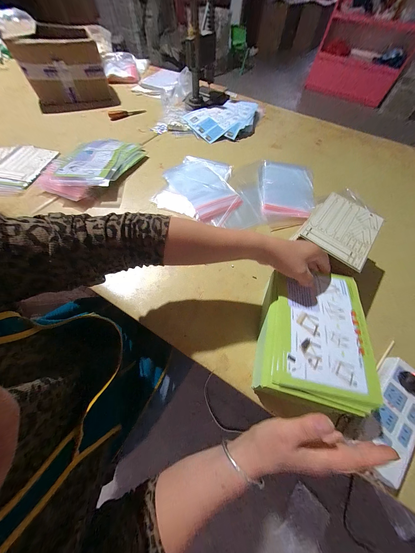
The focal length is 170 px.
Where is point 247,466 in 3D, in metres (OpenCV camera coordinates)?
(0.052, 0.249, 0.229)

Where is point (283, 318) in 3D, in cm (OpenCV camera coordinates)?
(13.2, 7.4, 30.4)

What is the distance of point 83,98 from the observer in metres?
0.814

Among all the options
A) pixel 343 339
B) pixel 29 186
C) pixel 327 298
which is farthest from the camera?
pixel 29 186

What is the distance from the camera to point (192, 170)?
60.8cm

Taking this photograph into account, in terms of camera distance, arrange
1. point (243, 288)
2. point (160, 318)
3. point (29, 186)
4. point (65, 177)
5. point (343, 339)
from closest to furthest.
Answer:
point (343, 339) < point (160, 318) < point (243, 288) < point (65, 177) < point (29, 186)

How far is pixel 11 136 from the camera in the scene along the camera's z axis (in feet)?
2.708

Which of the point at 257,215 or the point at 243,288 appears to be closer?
the point at 243,288

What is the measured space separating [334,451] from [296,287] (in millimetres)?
220

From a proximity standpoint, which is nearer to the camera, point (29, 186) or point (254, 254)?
point (254, 254)

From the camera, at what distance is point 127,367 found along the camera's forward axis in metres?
0.419

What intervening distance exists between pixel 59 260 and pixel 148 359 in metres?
0.349

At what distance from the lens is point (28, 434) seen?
150mm

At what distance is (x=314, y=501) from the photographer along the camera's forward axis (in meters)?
0.740

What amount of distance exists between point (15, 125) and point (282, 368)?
146.2 centimetres

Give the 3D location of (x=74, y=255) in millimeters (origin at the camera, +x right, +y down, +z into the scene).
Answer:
(-157, -25, 206)

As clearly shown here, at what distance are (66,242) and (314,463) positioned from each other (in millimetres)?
385

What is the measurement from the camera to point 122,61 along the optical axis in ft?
3.049

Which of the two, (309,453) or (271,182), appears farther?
(271,182)

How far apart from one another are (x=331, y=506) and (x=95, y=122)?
1.964m

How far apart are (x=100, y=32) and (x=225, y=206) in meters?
1.252

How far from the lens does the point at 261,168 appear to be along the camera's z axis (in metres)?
0.636

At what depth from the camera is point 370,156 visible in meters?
0.758
